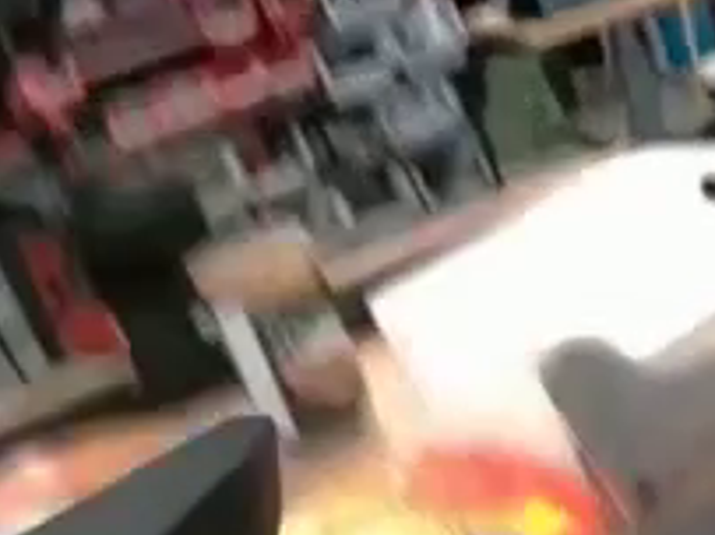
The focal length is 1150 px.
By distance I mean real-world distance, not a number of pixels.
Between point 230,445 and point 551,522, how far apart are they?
1.087 ft

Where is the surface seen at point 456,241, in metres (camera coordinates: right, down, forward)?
(0.072, -0.019, 0.810)

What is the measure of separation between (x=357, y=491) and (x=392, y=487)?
0.01 meters

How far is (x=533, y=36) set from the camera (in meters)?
2.29

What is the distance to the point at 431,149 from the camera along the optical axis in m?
2.41

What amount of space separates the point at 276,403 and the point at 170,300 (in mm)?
130

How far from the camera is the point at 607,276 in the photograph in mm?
556

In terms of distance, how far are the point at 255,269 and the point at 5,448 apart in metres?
0.23

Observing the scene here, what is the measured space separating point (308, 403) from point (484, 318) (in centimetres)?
11.2

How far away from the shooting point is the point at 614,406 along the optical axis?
0.39m

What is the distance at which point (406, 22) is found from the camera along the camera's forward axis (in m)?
2.34

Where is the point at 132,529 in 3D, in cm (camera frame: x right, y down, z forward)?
(-1.5, 1.8, 8.0)

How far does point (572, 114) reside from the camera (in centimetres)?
385.8

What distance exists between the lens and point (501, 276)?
560 mm

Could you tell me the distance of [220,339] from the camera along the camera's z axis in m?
0.72

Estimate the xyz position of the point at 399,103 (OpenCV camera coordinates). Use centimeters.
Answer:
(9.2, -33.6, 235.2)

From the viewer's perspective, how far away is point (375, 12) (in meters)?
2.31
